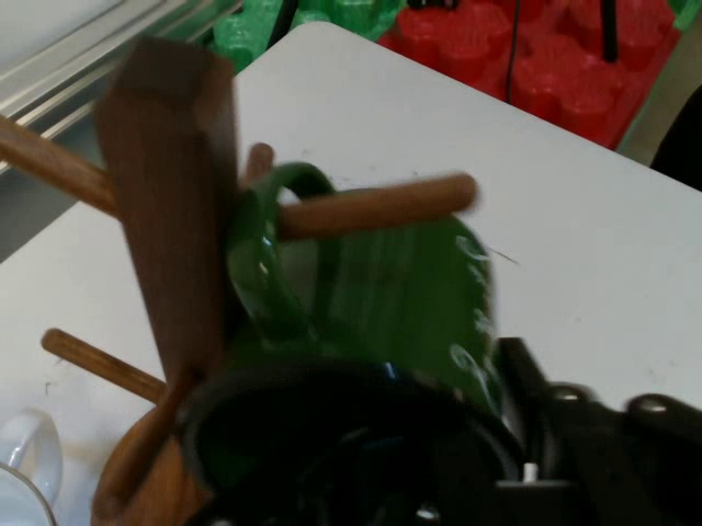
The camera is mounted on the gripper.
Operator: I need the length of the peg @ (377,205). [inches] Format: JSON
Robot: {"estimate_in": 1.9}
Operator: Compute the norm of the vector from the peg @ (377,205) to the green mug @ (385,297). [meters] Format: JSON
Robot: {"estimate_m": 0.027}
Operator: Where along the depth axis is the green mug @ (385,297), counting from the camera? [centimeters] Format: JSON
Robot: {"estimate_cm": 16.8}
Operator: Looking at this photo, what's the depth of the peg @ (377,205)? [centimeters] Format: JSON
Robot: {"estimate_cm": 15.2}
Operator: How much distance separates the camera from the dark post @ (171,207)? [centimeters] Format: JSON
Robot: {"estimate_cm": 15.1}
